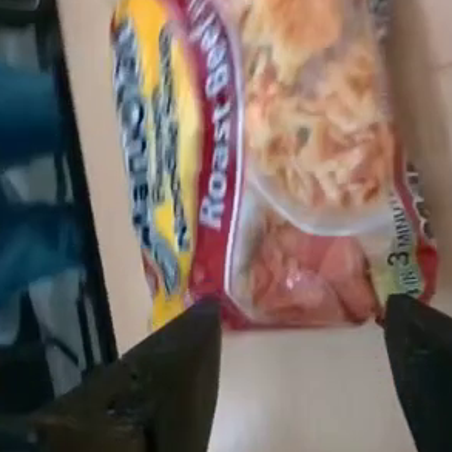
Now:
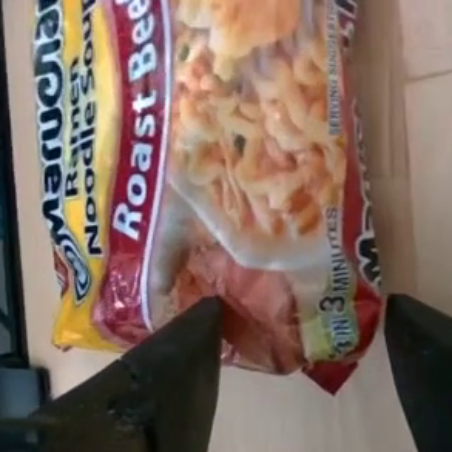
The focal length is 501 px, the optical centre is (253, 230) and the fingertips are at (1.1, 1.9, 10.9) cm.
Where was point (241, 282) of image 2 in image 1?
[313, 252]
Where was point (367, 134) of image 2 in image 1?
[405, 119]
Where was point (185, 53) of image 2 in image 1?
[253, 68]
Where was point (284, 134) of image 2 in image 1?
[343, 120]
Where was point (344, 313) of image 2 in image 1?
[410, 266]
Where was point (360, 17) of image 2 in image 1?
[392, 21]
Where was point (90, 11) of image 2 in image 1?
[167, 47]
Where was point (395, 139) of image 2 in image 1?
[432, 119]
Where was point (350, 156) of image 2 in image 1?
[397, 134]
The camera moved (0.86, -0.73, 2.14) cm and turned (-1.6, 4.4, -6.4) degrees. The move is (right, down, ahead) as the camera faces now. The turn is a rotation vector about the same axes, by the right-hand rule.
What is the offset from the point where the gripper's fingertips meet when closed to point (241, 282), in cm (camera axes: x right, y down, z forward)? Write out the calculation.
In image 1: (313, 252)
Lens distortion: small
With the camera's turn undone = (313, 252) rotated by (1.6, -4.4, 6.4) degrees = (272, 242)
Shift in y = 242 - 282 = -40 px
Pixels from centre = 242 - 230 = 12 px
Depth = (focal length * move down - pixels from centre * move ahead) / shift = (501 * (-0.73) - 12 * 2.14) / (-40) = (-365.73 - 25.68) / (-40) = -391.41 / (-40) = 9.8 cm
Right of the camera = (x - centre x) * depth / focal length = (241 - 253) * 9.8 / 501 = -0.2 cm
Down from the camera = (y - centre y) * depth / focal length = (282 - 230) * 9.8 / 501 = 1.0 cm
From the fingertips = (right, down, depth) - fingertips = (-0.2, 1.0, 9.8) - (1.1, 1.9, 10.9) = (-1.3, -0.9, -1.1) cm
Between the fingers? maybe
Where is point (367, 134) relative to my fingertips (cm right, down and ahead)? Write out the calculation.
In image 1: (405, 119)
Lens distortion: small
With the camera's turn undone = (405, 119) rotated by (1.6, -4.4, 6.4) degrees = (377, 122)
Shift in y = 122 - 134 = -12 px
Pixels from centre = 122 - 230 = -108 px
Depth = (focal length * move down - pixels from centre * move ahead) / shift = (501 * (-0.73) - (-108) * 2.14) / (-12) = (-365.73 - (-231.12)) / (-12) = -134.61 / (-12) = 11.2 cm
Right of the camera = (x - centre x) * depth / focal length = (367 - 253) * 11.2 / 501 = 2.5 cm
Down from the camera = (y - centre y) * depth / focal length = (134 - 230) * 11.2 / 501 = -2.1 cm
From the fingertips = (right, down, depth) - fingertips = (2.5, -2.1, 11.2) - (1.1, 1.9, 10.9) = (1.4, -4.0, 0.3) cm
Between the fingers? no
